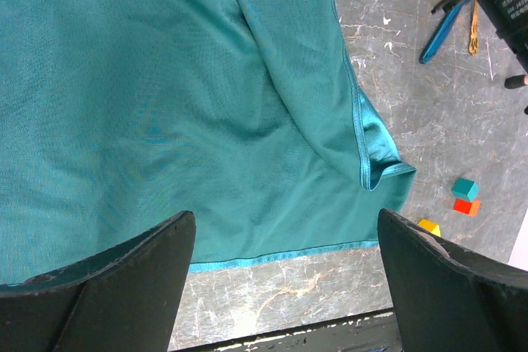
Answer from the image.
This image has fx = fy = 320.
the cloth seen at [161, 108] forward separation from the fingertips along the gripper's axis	0.102 meters
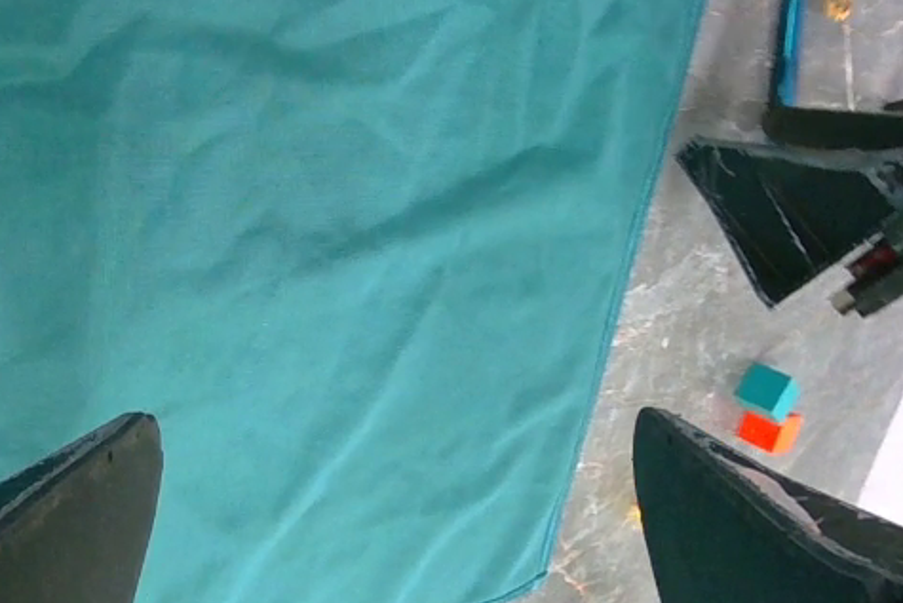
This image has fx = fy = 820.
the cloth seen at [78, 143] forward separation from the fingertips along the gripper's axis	0.080 meters
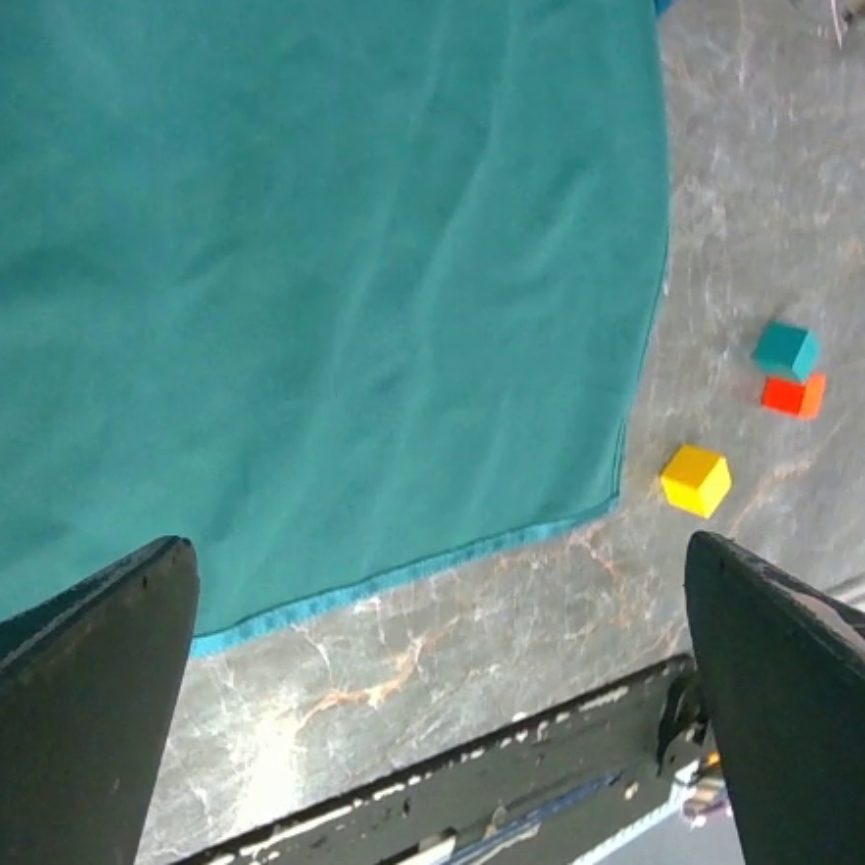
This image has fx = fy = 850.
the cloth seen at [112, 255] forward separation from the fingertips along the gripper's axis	0.105 meters
